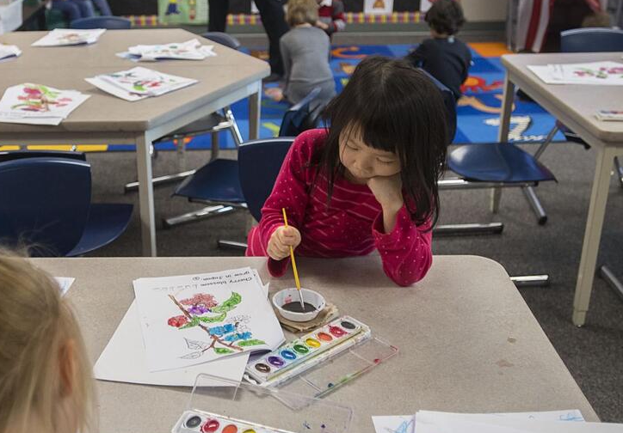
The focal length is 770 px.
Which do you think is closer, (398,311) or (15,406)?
(15,406)

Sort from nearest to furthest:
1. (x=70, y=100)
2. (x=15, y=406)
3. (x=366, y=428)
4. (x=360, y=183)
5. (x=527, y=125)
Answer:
(x=15, y=406) → (x=366, y=428) → (x=360, y=183) → (x=70, y=100) → (x=527, y=125)

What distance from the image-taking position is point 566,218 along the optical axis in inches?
127

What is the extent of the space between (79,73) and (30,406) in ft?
6.71

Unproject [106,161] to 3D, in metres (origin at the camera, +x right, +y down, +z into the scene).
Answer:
(-1.01, -0.27, 3.67)

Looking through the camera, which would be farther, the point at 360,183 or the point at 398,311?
the point at 360,183

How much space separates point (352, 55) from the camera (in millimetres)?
5377

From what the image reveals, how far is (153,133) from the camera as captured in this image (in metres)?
2.15

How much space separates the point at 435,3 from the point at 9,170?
6.91 ft

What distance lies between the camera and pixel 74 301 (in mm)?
1285

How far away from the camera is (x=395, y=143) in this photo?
136 centimetres

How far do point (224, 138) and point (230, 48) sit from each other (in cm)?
114

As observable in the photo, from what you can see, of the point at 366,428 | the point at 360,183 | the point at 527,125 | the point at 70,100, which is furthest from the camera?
the point at 527,125

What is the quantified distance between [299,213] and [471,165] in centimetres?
125

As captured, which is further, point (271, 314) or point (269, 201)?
point (269, 201)

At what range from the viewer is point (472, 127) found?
4060 mm

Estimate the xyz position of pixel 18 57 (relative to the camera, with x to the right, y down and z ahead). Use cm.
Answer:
(-110, -60, 277)

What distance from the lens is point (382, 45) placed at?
5.72m

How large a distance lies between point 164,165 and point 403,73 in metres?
2.43

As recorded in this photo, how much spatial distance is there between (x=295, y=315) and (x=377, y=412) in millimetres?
233

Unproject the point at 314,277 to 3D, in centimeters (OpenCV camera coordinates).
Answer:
(0, 11, 140)

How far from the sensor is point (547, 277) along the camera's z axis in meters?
2.75

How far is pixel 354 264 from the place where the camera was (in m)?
1.45
